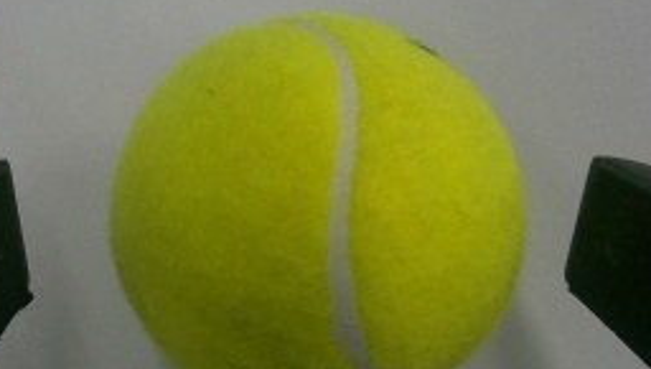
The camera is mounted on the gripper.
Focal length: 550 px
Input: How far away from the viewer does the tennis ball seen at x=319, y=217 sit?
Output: Depth: 6.6 cm.
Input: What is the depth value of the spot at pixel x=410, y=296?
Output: 7.0 cm from the camera.
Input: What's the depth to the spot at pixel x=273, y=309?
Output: 6.7 cm.
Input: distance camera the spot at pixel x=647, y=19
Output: Depth: 14.6 cm.
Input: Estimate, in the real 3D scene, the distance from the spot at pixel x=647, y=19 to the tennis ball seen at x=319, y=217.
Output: Just about 12.1 cm.
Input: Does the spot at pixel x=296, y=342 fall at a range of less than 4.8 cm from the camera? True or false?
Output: False.
